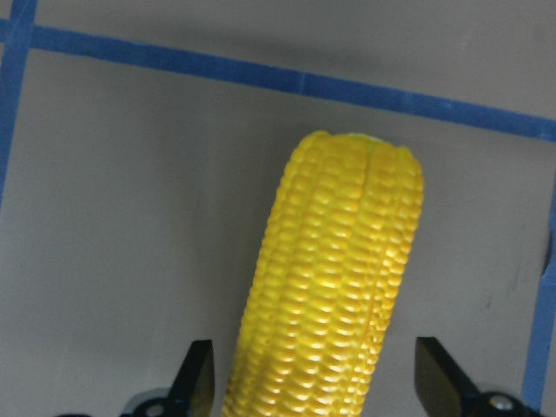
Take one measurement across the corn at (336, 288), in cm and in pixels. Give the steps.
Real size ≈ 4.8 cm
Edge pixels: (256, 265), (393, 304)
Size in the image = √((393 − 256)² + (304 − 265)²) = 142 px
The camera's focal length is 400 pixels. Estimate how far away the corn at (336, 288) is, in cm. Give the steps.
Distance = focal length × real size / size in the image = 400 × 4.8 / 142 = 13.5 cm
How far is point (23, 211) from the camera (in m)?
0.162
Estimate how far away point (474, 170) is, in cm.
17.4
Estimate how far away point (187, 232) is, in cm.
16.6
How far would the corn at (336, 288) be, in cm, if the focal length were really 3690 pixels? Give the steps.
Distance = focal length × real size / size in the image = 3690 × 4.8 / 142 = 124.7 cm
